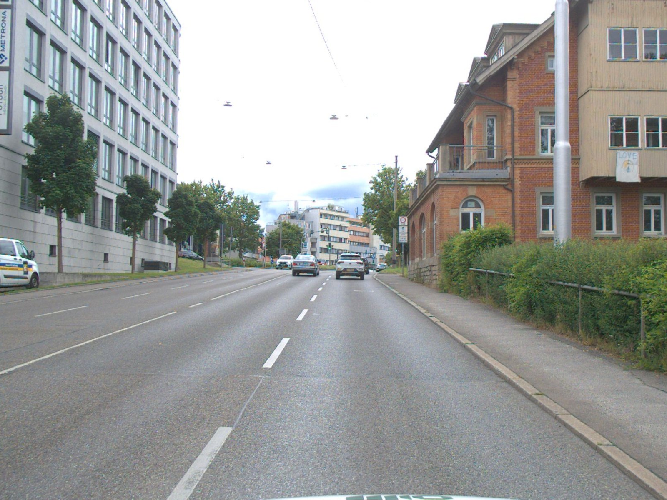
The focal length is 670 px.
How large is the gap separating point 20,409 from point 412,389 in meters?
4.04

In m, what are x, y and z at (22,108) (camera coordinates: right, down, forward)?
(-15.11, -6.58, 33.41)

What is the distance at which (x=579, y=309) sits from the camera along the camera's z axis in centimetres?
1175

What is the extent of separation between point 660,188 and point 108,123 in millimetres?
34340

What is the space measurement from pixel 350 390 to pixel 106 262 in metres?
40.8

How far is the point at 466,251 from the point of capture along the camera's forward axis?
22.1 m

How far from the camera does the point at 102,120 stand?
44.2 m

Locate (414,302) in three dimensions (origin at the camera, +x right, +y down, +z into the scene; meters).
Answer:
(2.51, 1.55, 20.69)

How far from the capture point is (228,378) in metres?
8.12

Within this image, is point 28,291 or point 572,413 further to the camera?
point 28,291

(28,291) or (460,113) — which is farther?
(460,113)

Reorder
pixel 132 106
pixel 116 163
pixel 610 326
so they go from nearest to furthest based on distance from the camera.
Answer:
pixel 610 326 → pixel 116 163 → pixel 132 106

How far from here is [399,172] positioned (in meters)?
78.5

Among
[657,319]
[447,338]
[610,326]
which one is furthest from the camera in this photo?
[447,338]

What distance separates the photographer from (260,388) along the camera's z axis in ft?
24.6

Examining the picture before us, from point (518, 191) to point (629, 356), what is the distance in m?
19.8

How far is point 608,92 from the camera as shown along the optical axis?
2728cm

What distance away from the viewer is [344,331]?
1296 centimetres

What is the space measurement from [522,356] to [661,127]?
21.5 m

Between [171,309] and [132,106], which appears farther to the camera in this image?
[132,106]

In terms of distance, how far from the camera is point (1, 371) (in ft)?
27.4

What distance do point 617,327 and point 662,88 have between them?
68.1 ft

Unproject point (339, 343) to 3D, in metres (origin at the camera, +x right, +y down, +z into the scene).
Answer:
(0.09, 1.50, 11.31)
